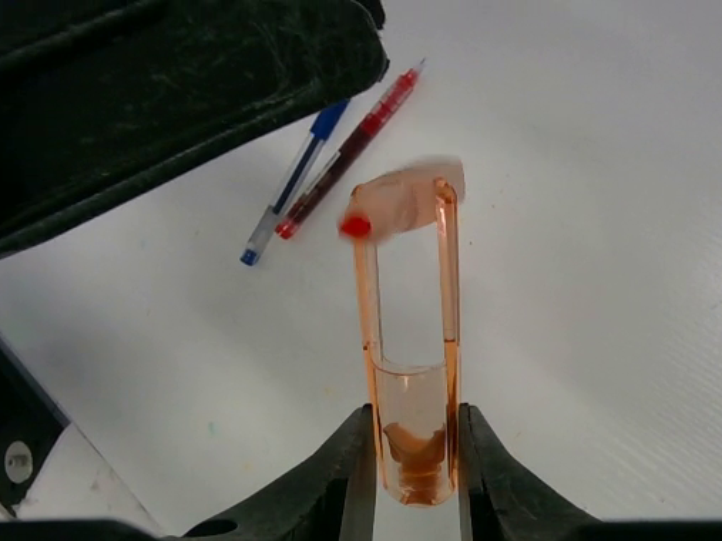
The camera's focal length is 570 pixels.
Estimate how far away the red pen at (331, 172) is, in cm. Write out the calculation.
Real span ≈ 12.3 cm
Edge pixels: (279, 235), (425, 60)
Span in the image = sqrt((425 - 279)^2 + (235 - 60)^2) = 228 px
Distance from the camera = focal length * real span / span in the image = 570 * 12.3 / 228 = 30.8 cm
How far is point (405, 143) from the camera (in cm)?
29.5
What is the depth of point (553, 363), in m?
0.257
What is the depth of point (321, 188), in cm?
30.9
